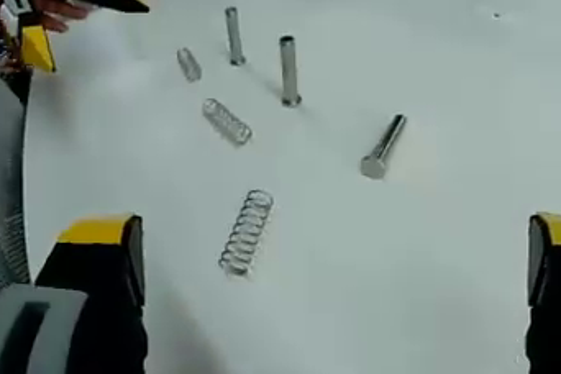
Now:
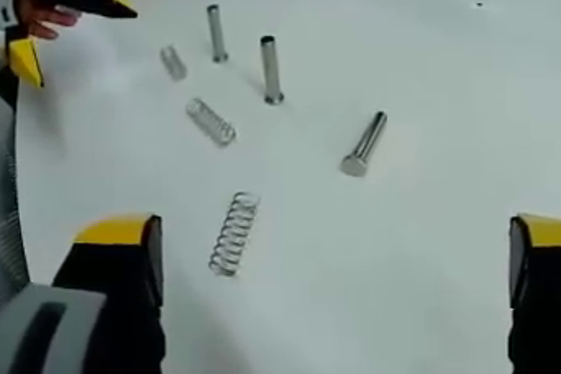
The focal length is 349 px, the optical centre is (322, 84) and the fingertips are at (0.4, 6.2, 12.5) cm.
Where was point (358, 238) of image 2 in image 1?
[376, 240]
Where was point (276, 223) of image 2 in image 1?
[291, 224]
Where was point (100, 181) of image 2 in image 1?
[110, 177]
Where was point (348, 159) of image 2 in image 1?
[367, 160]
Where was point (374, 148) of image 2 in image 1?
[393, 150]
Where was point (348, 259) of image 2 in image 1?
[366, 261]
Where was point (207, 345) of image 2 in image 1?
[211, 347]
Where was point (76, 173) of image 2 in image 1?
[84, 168]
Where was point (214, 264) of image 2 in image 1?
[224, 262]
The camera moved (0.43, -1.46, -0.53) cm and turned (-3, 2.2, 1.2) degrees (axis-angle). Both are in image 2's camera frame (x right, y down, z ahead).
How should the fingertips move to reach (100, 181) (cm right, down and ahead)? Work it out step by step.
Match in image 1: (110, 177)
Lens distortion: too large to triangulate
Depth ~ 22.8 cm
Right of the camera ~ -17.5 cm
Down from the camera ~ 7.7 cm
From the fingertips = (right, down, depth) - fingertips = (-17.5, 7.7, 22.8) - (0.4, 6.2, 12.5) = (-17.9, 1.5, 10.3) cm
Between the fingers? no
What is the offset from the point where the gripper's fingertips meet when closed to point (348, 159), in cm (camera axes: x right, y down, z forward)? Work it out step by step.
Match in image 1: (367, 160)
Lens distortion: small
Without the rotation = (367, 160) rotated by (3, -2.2, -1.2) degrees = (354, 140)
Parallax in y = 140 - 159 = -19 px
Pixels from centre = 140 - 84 = 56 px
Depth = (focal length * move down - pixels from centre * move ahead) / parallax = (349 * (-1.46) - 56 * (-0.53)) / (-19) = (-509.54 - (-29.68)) / (-19) = -479.86 / (-19) = 25.3 cm
Right of the camera ~ 1.9 cm
Down from the camera ~ 5.6 cm
From the fingertips = (right, down, depth) - fingertips = (1.9, 5.6, 25.3) - (0.4, 6.2, 12.5) = (1.5, -0.6, 12.8) cm
Between the fingers? no
